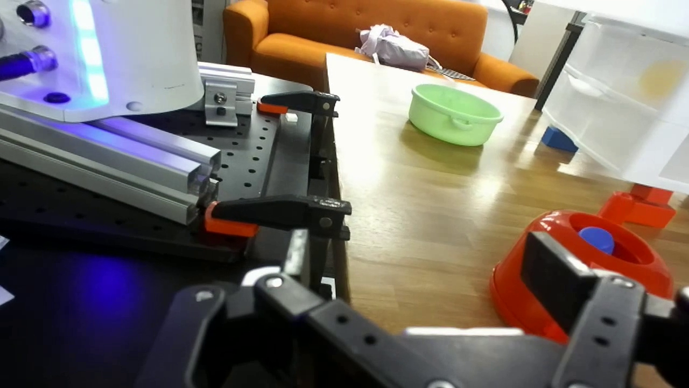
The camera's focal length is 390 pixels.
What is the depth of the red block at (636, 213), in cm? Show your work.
Physical size ~ 3.5 cm
Opposite edges: (634, 223), (641, 197)
Apparent size = sqrt((641 - 634)**2 + (223 - 197)**2) = 27 px
Depth = focal length * physical size / apparent size = 390 * 3.5 / 27 = 50.6 cm
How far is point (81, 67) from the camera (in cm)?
28.1
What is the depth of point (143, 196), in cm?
27.9
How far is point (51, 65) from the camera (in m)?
0.283
